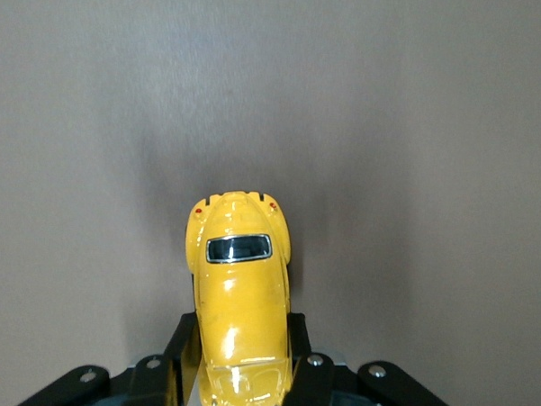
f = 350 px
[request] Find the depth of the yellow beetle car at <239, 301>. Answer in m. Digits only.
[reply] 0.145
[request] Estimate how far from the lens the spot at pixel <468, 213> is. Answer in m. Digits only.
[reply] 0.180
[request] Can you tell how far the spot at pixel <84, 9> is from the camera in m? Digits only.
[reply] 0.156
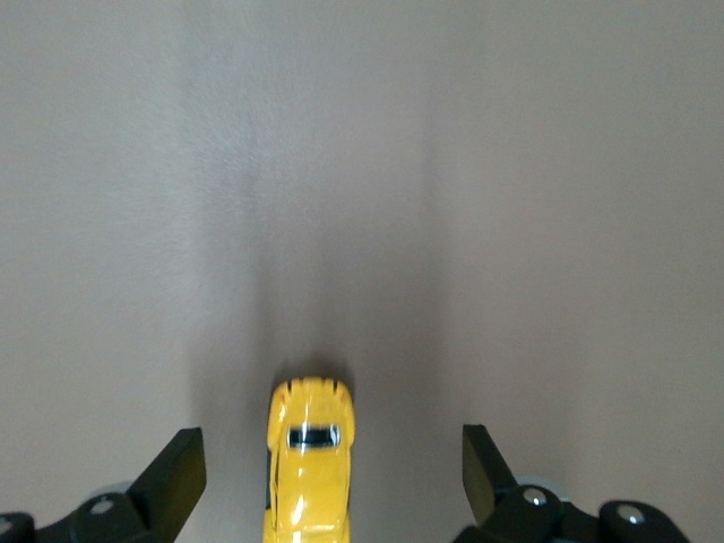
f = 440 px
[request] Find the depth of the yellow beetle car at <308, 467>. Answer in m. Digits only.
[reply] 0.198
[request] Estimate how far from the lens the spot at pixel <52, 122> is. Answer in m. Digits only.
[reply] 0.210
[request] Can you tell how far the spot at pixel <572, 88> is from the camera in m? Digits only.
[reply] 0.254
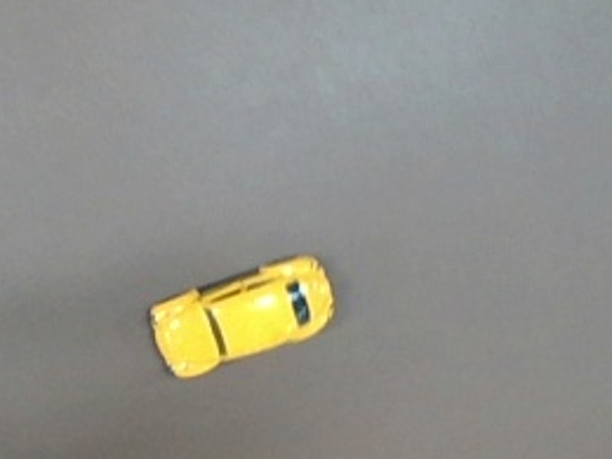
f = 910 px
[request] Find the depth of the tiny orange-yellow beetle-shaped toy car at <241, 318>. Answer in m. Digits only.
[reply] 0.523
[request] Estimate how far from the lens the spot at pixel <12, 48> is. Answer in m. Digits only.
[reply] 0.530
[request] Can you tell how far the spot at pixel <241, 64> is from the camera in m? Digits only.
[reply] 0.540
